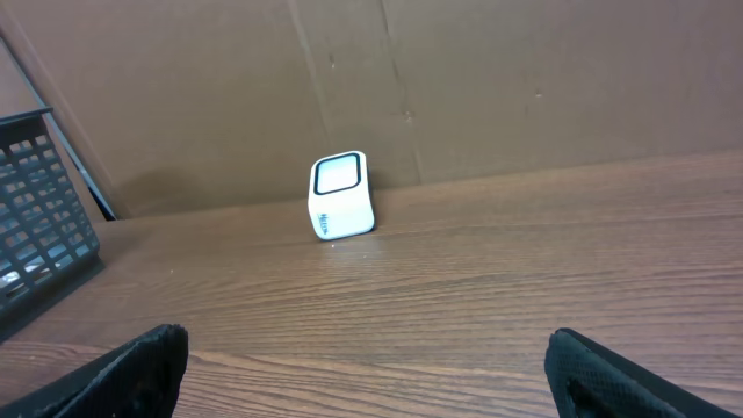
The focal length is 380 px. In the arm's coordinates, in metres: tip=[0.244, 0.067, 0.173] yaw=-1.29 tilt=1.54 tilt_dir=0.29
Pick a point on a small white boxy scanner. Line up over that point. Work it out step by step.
Small white boxy scanner: pixel (341, 213)
Spot straight below the gripper: below the picture
Gap right in the picture: about -0.080 m
Gap up in the picture: about 0.405 m
Picture right, in the arm's axes = (cos(yaw), sin(yaw)) = (cos(-1.29), sin(-1.29)) = (0.277, -0.961)
Picture up, in the arm's axes = (-sin(yaw), cos(yaw)) = (0.961, 0.277)
Move = gap right * picture right + gap up * picture up = -0.080 * (0.277, -0.961) + 0.405 * (0.961, 0.277) = (0.367, 0.189) m
Target = tip + move = (0.244, 0.067) + (0.367, 0.189) = (0.611, 0.256) m
Distance to move = sqrt(0.367^2 + 0.189^2) = 0.413 m
Lined up before the move (within 0.02 m)? 0.413 >= 0.02, so no
